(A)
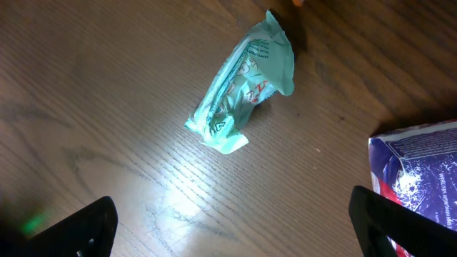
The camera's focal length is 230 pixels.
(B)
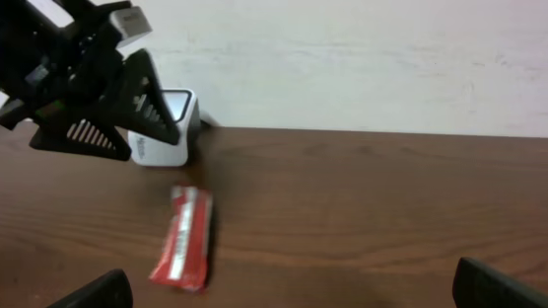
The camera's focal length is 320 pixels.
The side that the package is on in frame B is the left.
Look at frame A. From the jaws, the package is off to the right as seen in the photo.
